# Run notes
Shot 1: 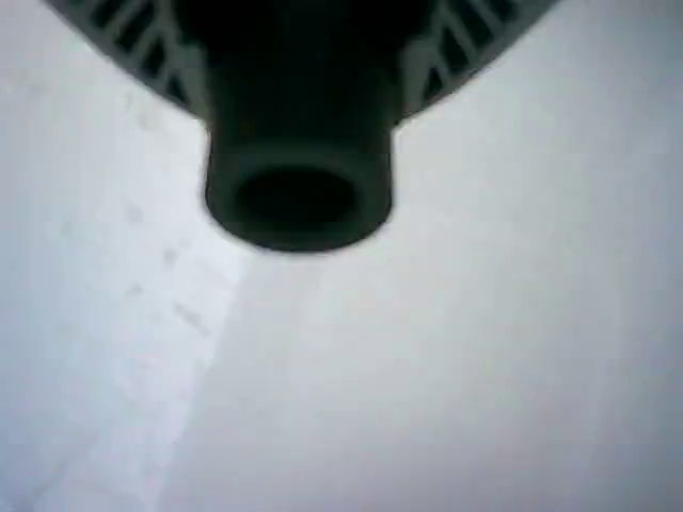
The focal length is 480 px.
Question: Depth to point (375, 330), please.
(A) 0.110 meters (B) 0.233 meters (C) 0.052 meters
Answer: (B)

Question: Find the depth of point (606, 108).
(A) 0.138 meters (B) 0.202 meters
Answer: (B)

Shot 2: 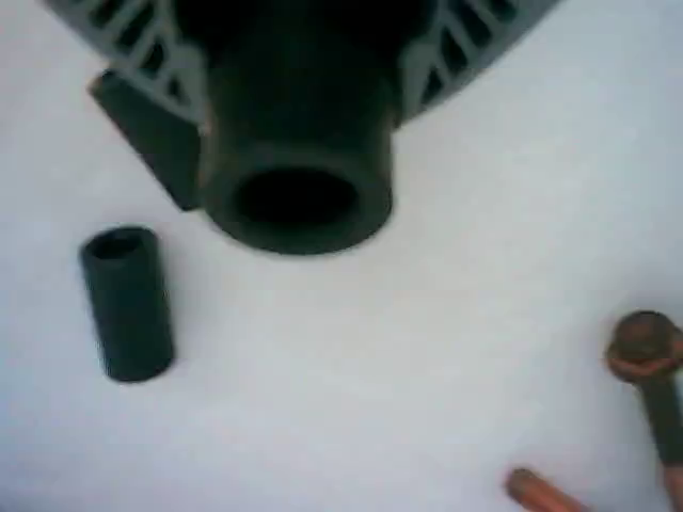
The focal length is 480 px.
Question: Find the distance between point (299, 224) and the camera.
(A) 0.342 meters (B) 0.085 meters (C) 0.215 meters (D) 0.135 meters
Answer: (B)

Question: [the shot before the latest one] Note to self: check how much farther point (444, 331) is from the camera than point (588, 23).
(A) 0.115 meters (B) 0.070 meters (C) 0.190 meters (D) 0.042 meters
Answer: (D)

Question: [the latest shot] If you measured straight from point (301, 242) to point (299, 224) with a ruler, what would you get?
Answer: 0.003 meters

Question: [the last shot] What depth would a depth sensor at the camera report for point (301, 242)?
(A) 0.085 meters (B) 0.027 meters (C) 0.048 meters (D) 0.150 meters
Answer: (A)

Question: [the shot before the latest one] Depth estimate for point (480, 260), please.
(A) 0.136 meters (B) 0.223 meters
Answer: (B)

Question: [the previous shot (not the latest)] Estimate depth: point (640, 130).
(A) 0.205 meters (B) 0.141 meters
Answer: (A)

